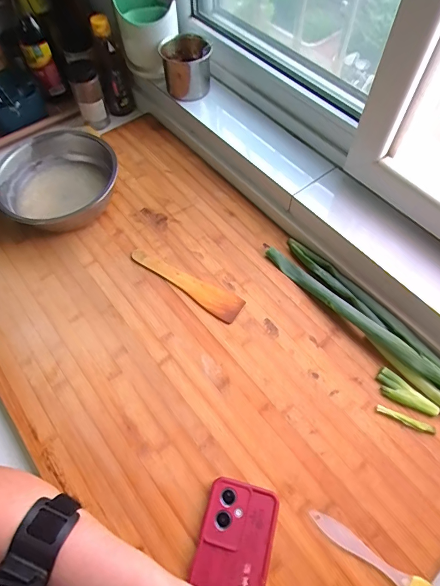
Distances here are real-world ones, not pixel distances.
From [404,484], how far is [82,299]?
49.6 cm

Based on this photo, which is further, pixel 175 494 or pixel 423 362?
pixel 423 362

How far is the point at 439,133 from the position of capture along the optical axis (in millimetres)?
546

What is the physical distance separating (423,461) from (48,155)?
70.8 cm

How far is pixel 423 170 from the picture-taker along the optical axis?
22.67 inches

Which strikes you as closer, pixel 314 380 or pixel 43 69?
pixel 314 380

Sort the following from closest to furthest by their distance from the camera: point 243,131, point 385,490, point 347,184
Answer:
1. point 385,490
2. point 347,184
3. point 243,131

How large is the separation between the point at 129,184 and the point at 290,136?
44.1 centimetres

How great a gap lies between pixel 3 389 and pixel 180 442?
26.0 cm

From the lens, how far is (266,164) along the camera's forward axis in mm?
956

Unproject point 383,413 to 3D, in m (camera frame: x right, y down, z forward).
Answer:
(0.211, 0.156, 0.496)

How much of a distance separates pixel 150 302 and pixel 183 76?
17.18 inches

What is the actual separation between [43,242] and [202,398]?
0.371 m

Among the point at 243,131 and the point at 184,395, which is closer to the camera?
the point at 184,395

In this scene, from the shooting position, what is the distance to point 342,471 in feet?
1.519

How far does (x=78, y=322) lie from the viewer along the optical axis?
565 millimetres

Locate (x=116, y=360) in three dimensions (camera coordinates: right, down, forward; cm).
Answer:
(-14.5, 9.4, 53.4)

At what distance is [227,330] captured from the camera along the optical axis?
0.550 meters

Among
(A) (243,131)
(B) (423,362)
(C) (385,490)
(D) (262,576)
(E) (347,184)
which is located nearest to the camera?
(D) (262,576)

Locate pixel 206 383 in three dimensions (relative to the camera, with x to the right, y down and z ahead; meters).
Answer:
(-0.018, 0.120, 0.511)

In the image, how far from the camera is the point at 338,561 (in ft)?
1.366

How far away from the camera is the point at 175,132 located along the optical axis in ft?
2.532

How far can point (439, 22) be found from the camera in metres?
0.404
